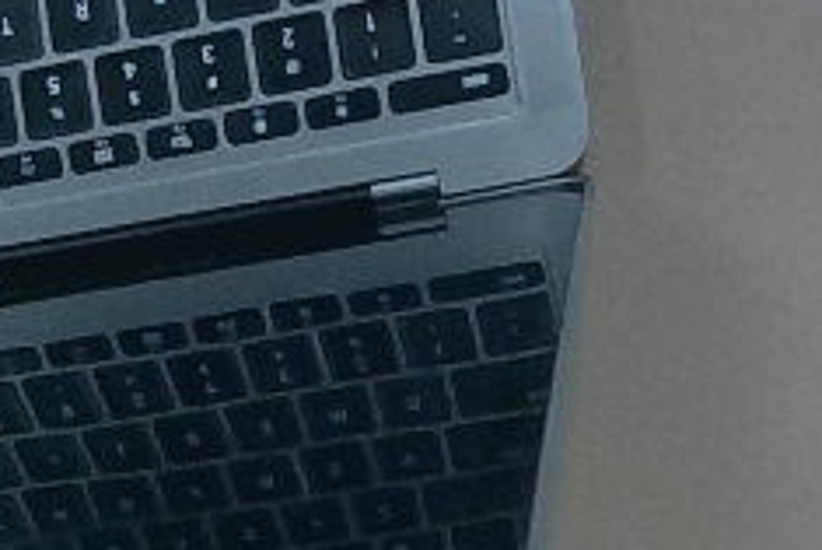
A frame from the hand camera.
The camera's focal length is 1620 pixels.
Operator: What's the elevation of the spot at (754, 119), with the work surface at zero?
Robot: 0.0 cm
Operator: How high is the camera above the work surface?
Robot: 35.7 cm
